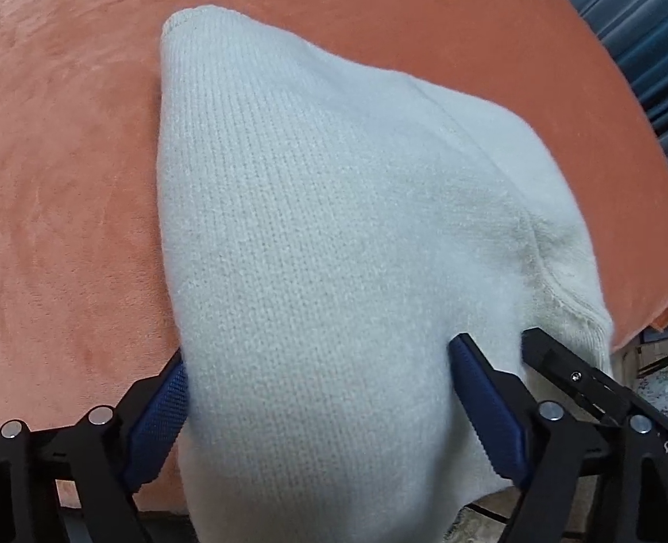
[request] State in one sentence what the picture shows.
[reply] The picture shows a pale knitted garment lying over an orange surface, with black and blue gripper fingers on either side of it.
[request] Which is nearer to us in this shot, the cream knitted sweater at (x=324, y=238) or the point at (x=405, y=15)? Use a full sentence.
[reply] Between the point at (x=405, y=15) and the cream knitted sweater at (x=324, y=238), the nearer to the camera turns out to be the cream knitted sweater at (x=324, y=238).
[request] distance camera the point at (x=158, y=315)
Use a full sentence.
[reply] The camera sees the point at (x=158, y=315) at a depth of 16.3cm.
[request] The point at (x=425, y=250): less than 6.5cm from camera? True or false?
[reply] false
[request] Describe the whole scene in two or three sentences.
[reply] A pale, folded knitted garment hangs over the edge of a soft orange surface. Black gripper fingers with dark blue pads reach in from the lower left and lower right, on either side of the fabric. Some blue fabric with folds is visible in the top right corner.
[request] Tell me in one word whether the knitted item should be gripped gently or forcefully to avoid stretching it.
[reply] Gently
